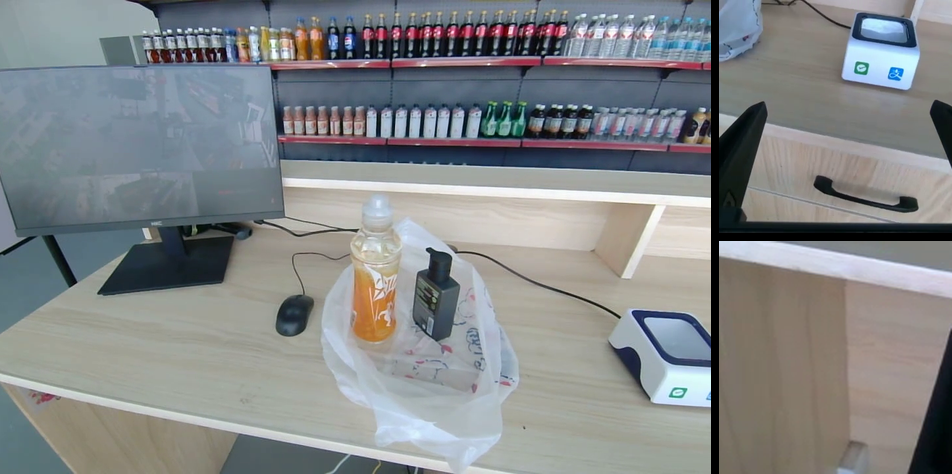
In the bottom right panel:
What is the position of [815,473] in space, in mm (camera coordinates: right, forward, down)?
(-33, 906, 206)

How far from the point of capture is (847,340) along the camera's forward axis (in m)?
0.913

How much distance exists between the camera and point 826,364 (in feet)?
2.756

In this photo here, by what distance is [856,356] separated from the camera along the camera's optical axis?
0.931 m

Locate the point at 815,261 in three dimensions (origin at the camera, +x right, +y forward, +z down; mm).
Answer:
(-13, 334, -62)

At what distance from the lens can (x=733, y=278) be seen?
21.43 inches

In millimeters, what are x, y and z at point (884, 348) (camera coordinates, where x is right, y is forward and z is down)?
(87, 902, -14)

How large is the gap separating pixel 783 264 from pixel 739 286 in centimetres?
22.3

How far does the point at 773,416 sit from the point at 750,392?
8.1 cm

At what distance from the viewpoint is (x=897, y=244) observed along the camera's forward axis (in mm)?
333

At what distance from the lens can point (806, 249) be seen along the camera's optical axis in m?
0.332

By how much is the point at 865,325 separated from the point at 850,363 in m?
0.095

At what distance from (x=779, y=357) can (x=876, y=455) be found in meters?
0.480

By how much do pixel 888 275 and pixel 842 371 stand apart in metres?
0.620

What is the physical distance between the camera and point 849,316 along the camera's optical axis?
34.81 inches

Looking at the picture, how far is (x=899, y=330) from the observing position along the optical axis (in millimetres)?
865

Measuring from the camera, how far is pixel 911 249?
1.077ft
